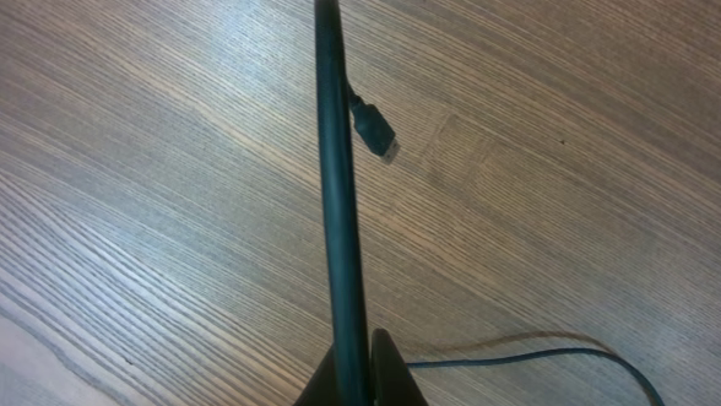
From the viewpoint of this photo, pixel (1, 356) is 34.5 cm away.
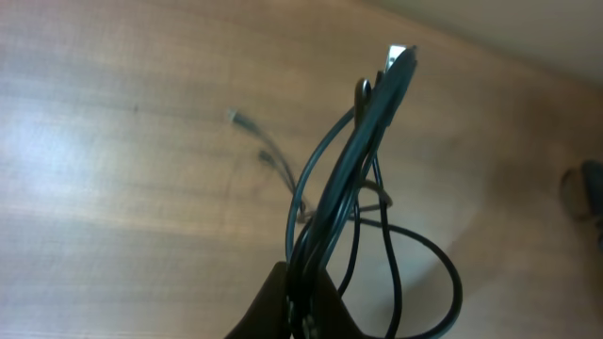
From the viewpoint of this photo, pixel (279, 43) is 43.3 cm away.
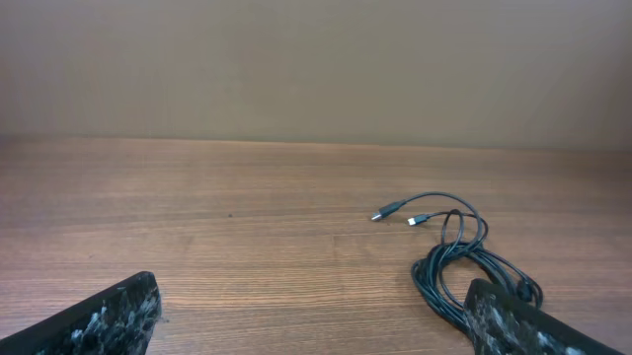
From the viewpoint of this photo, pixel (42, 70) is 52.3 cm away.
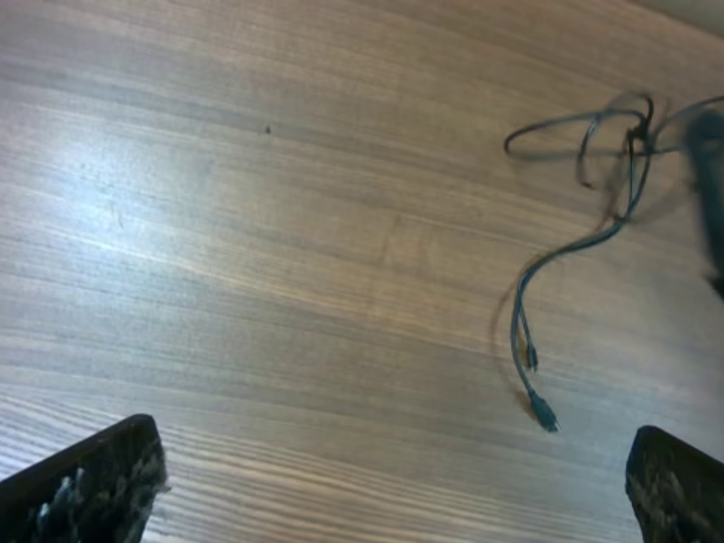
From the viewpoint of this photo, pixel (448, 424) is 43.5 cm away.
